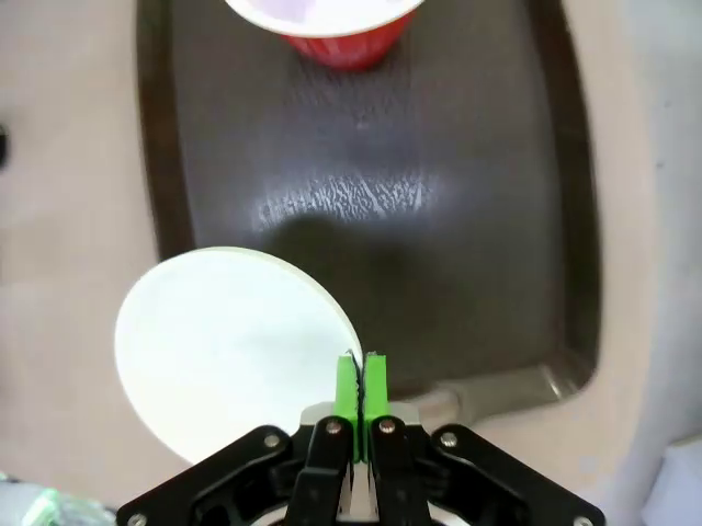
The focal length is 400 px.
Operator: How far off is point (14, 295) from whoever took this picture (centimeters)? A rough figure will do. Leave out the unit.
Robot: 28
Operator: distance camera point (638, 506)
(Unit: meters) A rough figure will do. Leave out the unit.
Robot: 1.36
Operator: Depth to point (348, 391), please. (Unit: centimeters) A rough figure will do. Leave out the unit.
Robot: 13
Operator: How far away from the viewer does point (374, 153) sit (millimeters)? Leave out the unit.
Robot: 238
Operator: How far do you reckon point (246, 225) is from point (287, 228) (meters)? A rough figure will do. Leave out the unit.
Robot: 0.03
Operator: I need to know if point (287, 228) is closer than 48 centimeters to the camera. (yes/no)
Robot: Yes.
